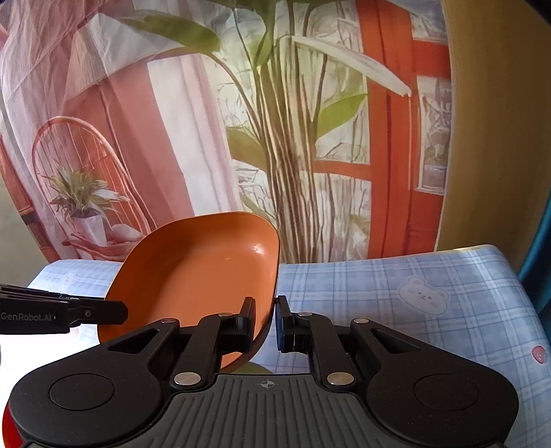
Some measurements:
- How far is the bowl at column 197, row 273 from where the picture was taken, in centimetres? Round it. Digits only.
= 19
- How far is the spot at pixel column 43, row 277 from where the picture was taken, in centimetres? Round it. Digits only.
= 43
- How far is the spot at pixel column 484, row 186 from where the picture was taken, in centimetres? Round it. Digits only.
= 29
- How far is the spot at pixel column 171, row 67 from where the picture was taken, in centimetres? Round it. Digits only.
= 29
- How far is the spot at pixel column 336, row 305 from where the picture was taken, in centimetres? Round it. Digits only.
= 28
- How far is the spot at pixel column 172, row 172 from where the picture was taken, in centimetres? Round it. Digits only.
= 40
